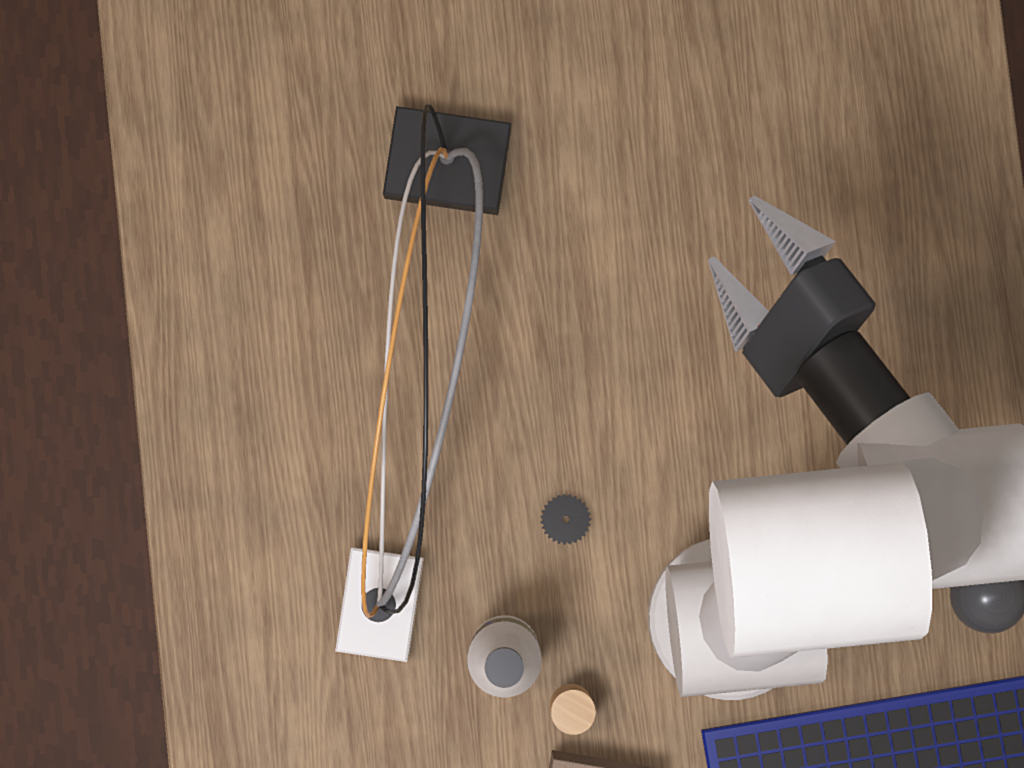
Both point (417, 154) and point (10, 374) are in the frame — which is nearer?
point (417, 154)

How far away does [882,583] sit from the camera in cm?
115.4

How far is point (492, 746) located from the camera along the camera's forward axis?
1.745 m

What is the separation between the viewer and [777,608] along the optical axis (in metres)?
1.157

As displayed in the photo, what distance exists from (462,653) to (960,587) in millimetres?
434

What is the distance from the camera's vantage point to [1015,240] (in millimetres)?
1778

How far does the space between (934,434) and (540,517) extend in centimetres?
49.2

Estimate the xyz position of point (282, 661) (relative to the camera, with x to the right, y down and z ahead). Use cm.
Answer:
(-20.1, 24.3, 175.0)

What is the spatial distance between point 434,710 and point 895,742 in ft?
1.317

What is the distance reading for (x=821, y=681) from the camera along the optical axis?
1608 millimetres

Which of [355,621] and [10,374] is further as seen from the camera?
[10,374]

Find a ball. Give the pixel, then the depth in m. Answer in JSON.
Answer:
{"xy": [989, 605], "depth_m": 1.690}

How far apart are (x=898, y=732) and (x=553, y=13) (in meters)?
0.704

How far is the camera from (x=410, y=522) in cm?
175.9

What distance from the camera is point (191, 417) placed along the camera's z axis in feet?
5.793

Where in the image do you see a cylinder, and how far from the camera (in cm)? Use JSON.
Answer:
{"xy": [572, 709], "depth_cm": 168.1}

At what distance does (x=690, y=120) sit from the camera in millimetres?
1786

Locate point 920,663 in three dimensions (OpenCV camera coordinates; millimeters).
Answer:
(359, 245, 1751)
